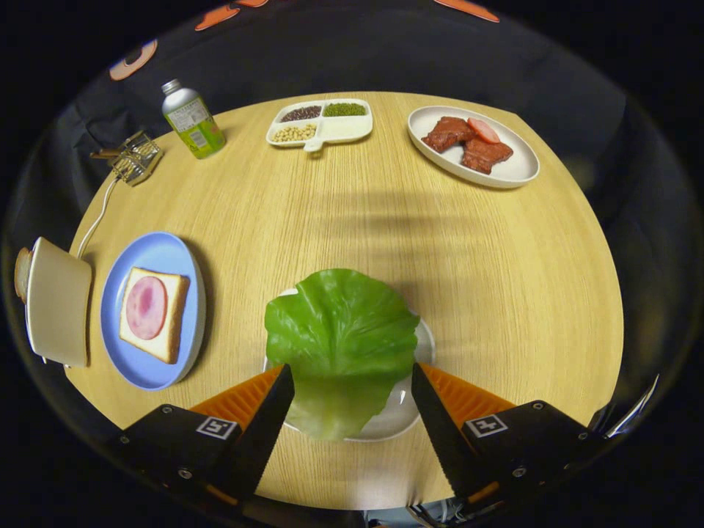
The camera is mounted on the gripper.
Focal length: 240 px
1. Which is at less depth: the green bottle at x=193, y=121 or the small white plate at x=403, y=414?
small white plate
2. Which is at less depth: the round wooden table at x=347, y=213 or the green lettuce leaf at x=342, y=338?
green lettuce leaf
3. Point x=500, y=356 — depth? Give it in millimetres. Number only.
175
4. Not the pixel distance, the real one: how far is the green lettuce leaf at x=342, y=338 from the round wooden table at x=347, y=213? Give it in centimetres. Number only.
14.7
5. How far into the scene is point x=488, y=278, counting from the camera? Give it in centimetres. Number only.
20.4
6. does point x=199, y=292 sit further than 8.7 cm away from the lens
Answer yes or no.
yes
